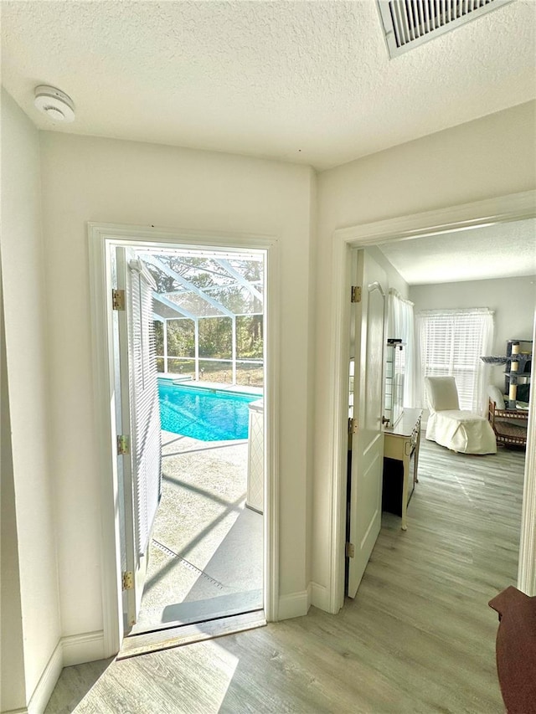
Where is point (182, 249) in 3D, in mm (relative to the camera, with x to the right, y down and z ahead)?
(-455, -572, 1539)

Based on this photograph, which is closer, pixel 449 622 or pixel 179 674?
pixel 179 674

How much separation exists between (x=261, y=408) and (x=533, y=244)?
322 centimetres

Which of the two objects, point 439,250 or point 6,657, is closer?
point 6,657

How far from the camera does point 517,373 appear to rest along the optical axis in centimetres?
439

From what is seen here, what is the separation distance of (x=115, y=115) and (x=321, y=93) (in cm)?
83

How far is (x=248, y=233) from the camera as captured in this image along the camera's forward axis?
1493 millimetres

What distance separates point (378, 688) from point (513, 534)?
1945 millimetres

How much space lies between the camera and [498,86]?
1056 mm

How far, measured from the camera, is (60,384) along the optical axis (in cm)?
136

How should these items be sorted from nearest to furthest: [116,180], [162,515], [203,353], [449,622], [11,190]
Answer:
1. [11,190]
2. [116,180]
3. [449,622]
4. [162,515]
5. [203,353]

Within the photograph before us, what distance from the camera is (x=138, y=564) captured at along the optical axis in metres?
1.73

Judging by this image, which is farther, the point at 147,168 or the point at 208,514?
the point at 208,514

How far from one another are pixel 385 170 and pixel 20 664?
2641mm

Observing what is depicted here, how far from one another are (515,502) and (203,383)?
7.22 metres

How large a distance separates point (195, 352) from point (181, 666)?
7870 millimetres

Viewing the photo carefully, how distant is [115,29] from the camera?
2.78ft

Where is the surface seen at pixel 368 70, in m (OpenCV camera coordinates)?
(0.34, -0.97, 0.99)

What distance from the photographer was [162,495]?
3062mm

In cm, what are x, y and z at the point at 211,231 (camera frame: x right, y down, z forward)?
(-28, -63, 145)

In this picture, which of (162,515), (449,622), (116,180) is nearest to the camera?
(116,180)

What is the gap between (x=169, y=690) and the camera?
1313 millimetres

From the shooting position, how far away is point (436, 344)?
17.0ft
